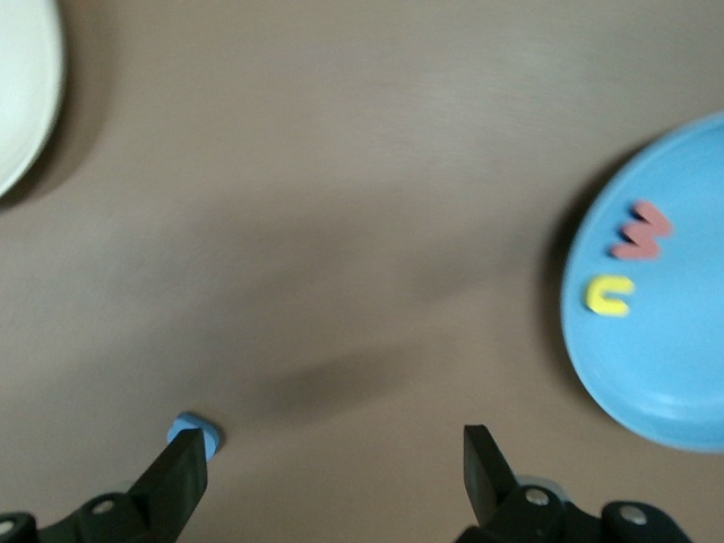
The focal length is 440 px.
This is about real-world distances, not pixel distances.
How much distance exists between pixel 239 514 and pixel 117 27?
0.315 metres

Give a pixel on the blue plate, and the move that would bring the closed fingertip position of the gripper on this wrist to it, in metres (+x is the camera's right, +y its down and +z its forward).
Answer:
(678,375), offset (0.209, 0.005, 0.111)

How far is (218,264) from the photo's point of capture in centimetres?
26.6

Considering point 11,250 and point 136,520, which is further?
point 11,250

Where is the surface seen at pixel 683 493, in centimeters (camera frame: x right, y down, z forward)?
(22.0, 15.2, 29.9)

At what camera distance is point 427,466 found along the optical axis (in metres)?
0.296

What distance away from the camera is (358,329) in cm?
27.5

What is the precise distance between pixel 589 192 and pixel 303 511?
0.281m

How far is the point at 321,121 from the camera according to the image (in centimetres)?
24.8

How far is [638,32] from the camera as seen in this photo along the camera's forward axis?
0.237 meters

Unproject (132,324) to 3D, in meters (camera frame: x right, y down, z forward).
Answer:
(-0.146, 0.032, 0.275)

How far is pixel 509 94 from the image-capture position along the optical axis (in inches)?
9.64

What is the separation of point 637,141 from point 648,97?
0.024m

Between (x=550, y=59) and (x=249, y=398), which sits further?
(x=249, y=398)

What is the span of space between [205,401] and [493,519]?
235 millimetres

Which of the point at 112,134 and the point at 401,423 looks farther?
the point at 401,423

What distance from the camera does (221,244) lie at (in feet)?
0.865

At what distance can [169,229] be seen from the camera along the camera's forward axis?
26.2cm
